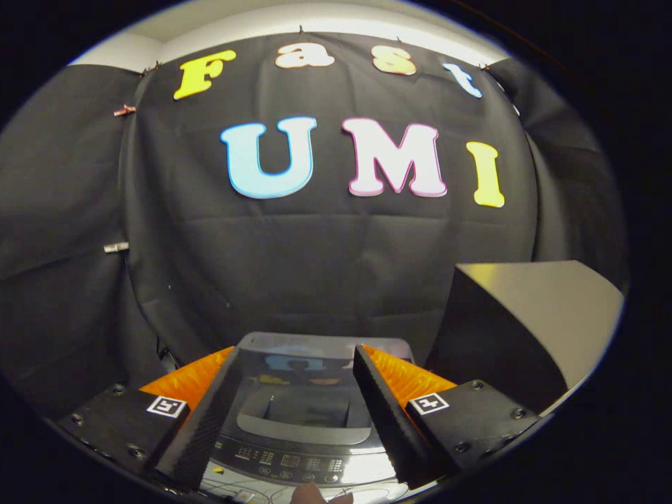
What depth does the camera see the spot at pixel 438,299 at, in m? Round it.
Maybe 0.81 m.
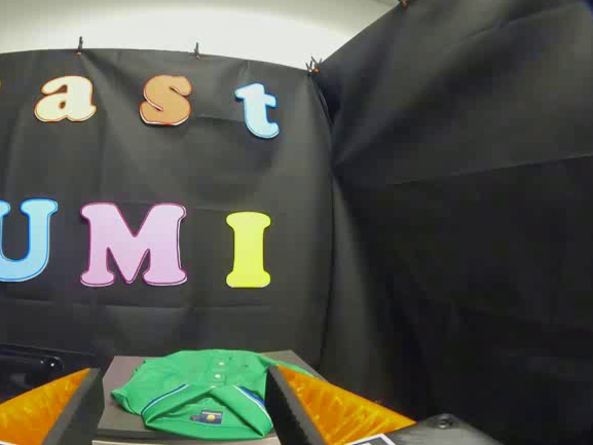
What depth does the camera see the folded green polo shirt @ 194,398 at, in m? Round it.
Maybe 0.38 m.
